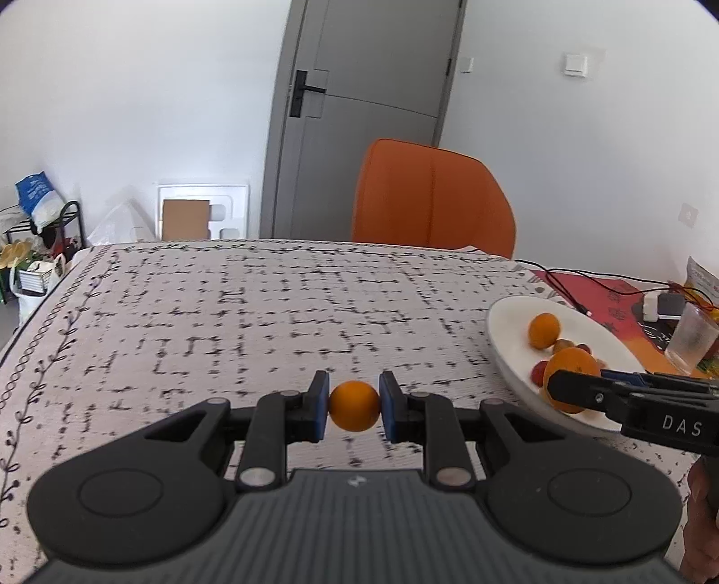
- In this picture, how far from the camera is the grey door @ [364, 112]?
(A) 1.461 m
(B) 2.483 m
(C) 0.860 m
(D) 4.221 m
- (A) 1.461 m
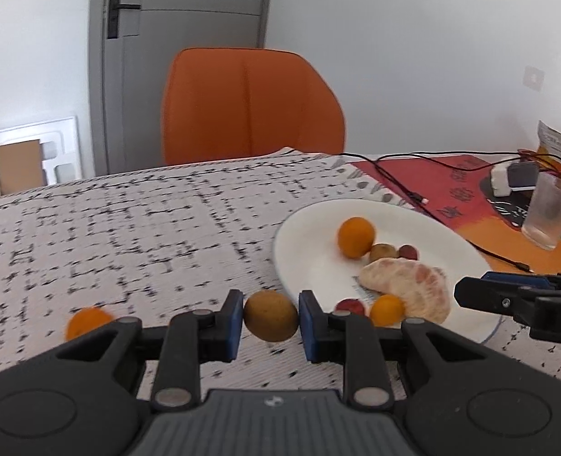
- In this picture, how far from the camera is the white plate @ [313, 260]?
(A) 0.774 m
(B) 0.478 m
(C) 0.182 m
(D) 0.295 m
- (D) 0.295 m
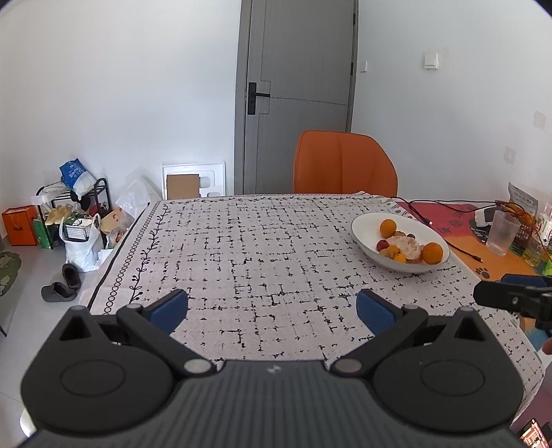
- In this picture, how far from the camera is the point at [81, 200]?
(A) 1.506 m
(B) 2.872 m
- (A) 1.506 m
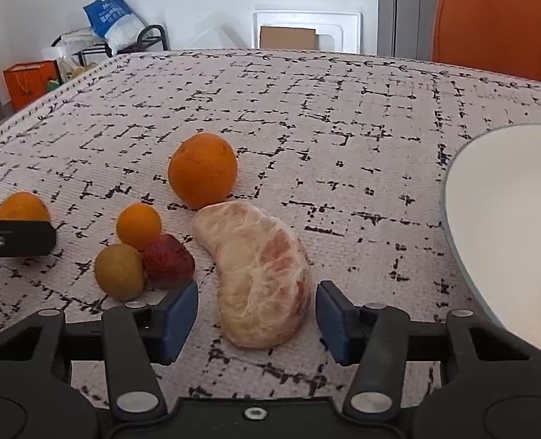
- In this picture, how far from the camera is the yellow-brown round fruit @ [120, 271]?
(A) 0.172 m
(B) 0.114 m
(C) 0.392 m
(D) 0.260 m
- (A) 0.172 m
